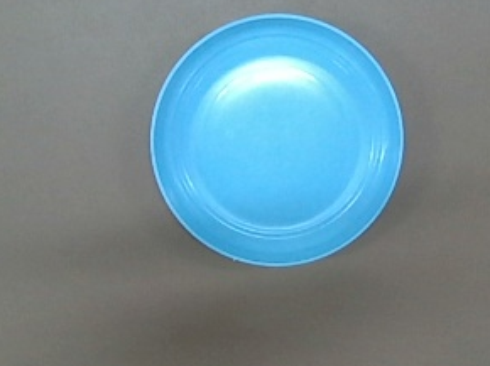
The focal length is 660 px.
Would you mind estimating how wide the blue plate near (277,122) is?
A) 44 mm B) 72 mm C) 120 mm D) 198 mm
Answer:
D
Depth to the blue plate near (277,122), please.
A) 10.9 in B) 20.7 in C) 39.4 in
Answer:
B
